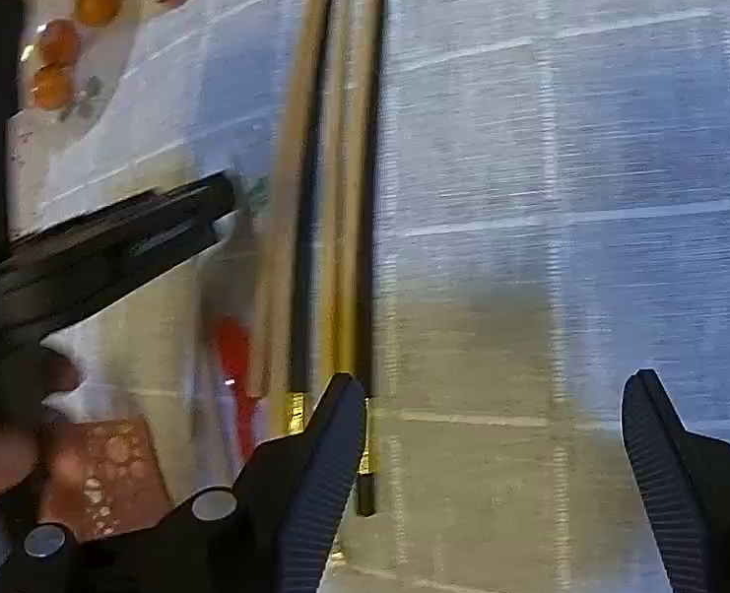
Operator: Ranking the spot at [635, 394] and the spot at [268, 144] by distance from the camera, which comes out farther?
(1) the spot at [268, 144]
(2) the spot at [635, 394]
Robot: 1
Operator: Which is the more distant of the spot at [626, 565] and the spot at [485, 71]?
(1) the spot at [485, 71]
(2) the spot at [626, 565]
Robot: 1
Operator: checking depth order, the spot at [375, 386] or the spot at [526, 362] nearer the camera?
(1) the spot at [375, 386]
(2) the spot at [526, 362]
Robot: 2
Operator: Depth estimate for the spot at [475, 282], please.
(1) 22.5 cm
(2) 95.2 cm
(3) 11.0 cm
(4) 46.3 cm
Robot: 1
